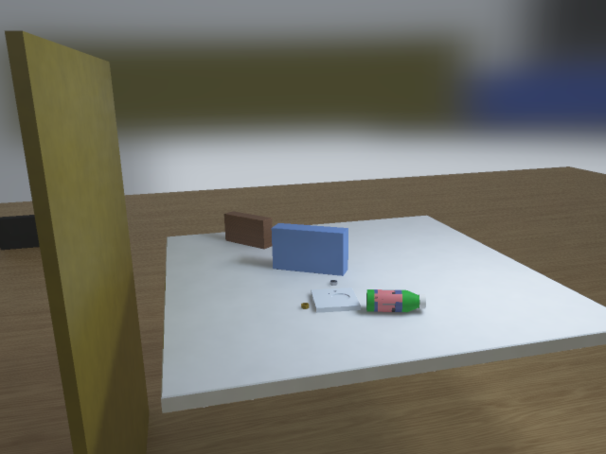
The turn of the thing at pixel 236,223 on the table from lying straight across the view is 36 degrees.
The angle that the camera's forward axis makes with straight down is 74 degrees.
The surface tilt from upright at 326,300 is 90 degrees.
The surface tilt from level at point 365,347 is 0 degrees.
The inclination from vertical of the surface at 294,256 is 0 degrees.
